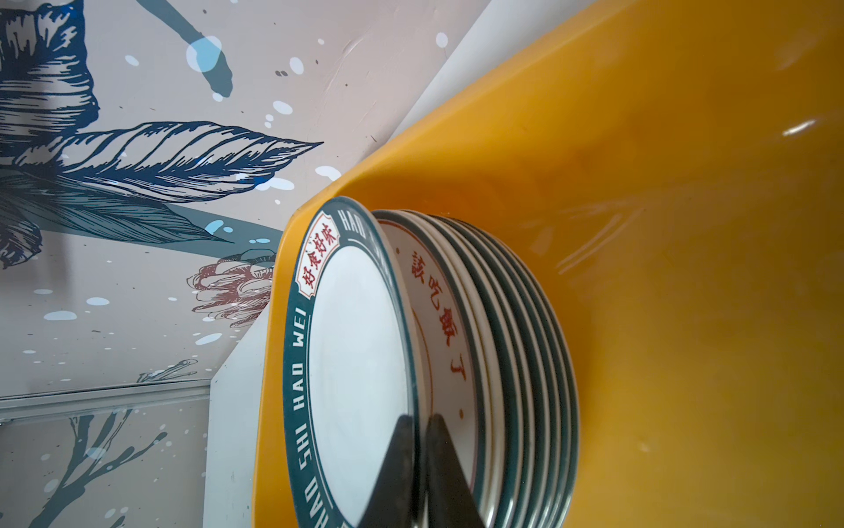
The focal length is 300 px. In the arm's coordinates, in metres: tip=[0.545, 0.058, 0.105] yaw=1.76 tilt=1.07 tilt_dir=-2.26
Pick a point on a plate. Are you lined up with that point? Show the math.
Plate: at (353, 360)
Where the gripper would land, going straight down: (541, 400)
Error right in the picture: about -0.086 m
Error up in the picture: about 0.018 m
Picture right, in the arm's axes = (cos(yaw), sin(yaw)) = (cos(1.76), sin(1.76)) = (-0.188, 0.982)
Picture up, in the arm's axes = (-sin(yaw), cos(yaw)) = (-0.982, -0.188)
Move = error right * picture right + error up * picture up = -0.086 * (-0.188, 0.982) + 0.018 * (-0.982, -0.188) = (-0.002, -0.088) m
New position = tip + move = (0.545, 0.058) + (-0.002, -0.088) = (0.543, -0.030) m
Distance to move = sqrt((-0.002)^2 + (-0.088)^2) = 0.088 m
Lined up (within 0.02 m)? 0.088 >= 0.02, so no
